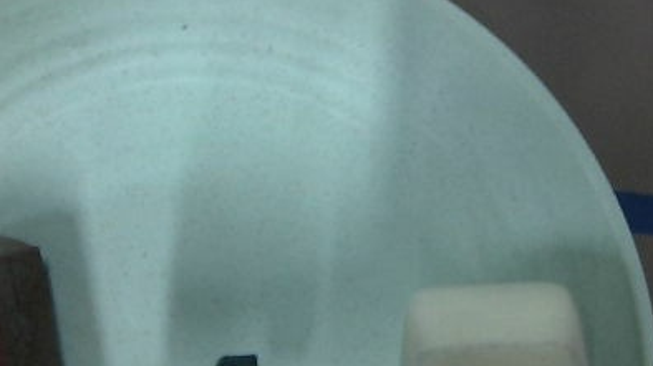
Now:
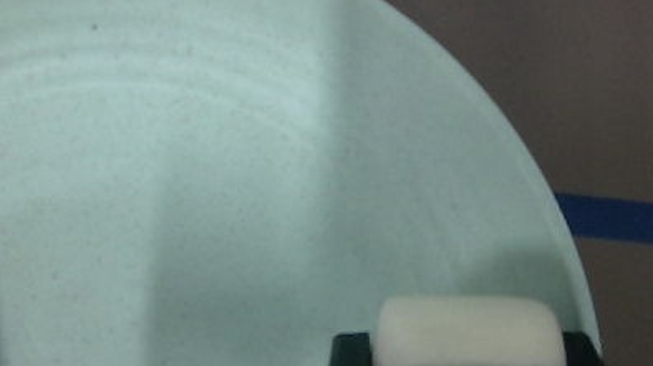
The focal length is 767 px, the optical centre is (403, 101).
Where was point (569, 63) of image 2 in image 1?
[627, 65]
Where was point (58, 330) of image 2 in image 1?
[148, 304]
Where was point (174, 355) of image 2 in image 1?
[252, 331]
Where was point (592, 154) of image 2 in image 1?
[648, 153]
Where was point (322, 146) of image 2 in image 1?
[391, 140]
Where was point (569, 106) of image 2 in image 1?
[626, 107]
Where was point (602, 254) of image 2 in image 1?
out of view
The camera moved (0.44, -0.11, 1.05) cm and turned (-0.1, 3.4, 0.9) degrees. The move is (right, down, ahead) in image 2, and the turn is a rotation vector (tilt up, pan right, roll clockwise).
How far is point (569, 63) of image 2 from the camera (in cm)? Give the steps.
Same point in image 1: (627, 65)
Lens distortion: small
With the camera's turn undone = (627, 65) rotated by (0.1, -3.4, -0.9) degrees = (578, 61)
Disparity in x = 578 - 569 = 9 px, too small to triangulate
Depth by eye ~ 18.5 cm
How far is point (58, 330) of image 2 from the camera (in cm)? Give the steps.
Same point in image 1: (148, 304)
Lens distortion: small
With the camera's turn undone = (148, 304) rotated by (0.1, -3.4, -0.9) degrees = (100, 311)
Disparity in x = 100 - 58 = 42 px
Pixels from centre = 100 - 403 = -303 px
Depth = (focal length * move right - pixels from centre * move ahead) / disparity = (767 * 0.44 - (-303) * 1.05) / 42 = (337.48 - (-318.15)) / 42 = 655.63 / 42 = 15.6 cm
